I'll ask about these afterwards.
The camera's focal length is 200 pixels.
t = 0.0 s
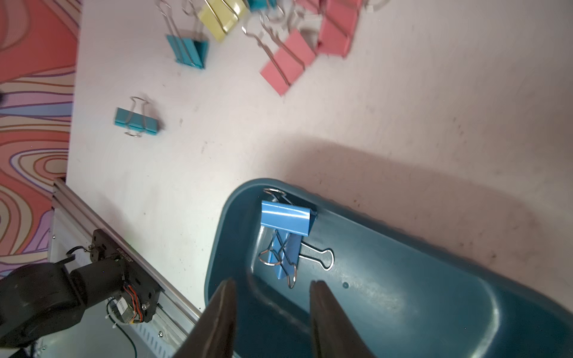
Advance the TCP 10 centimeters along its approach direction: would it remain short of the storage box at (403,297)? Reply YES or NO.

NO

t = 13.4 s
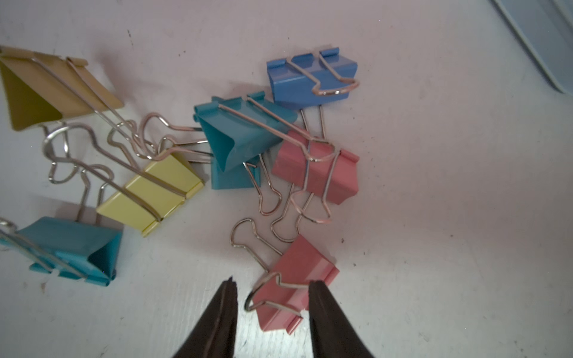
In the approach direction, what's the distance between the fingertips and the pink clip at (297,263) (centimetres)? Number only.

3.0

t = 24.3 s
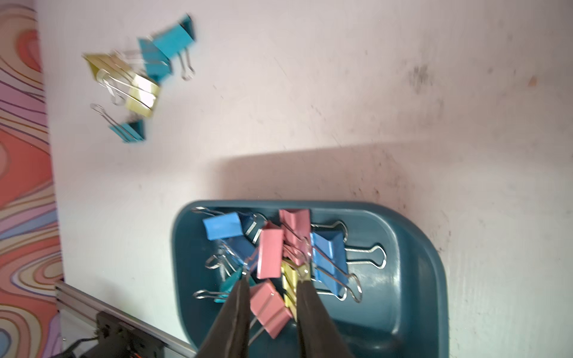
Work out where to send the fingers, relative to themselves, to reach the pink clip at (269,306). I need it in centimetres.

1.1 to the left / 13.5 down / 8.1 forward

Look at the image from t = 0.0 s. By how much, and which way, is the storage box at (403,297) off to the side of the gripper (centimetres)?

11.3 to the right

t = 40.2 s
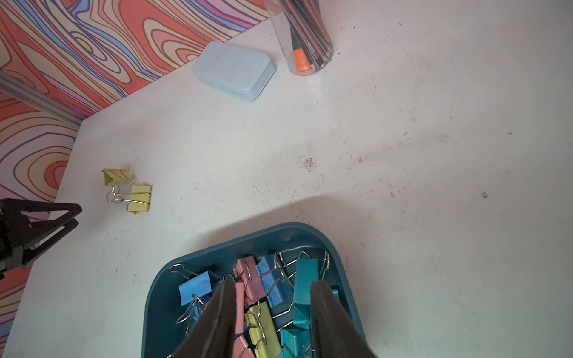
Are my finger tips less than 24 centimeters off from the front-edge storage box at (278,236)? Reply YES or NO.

YES

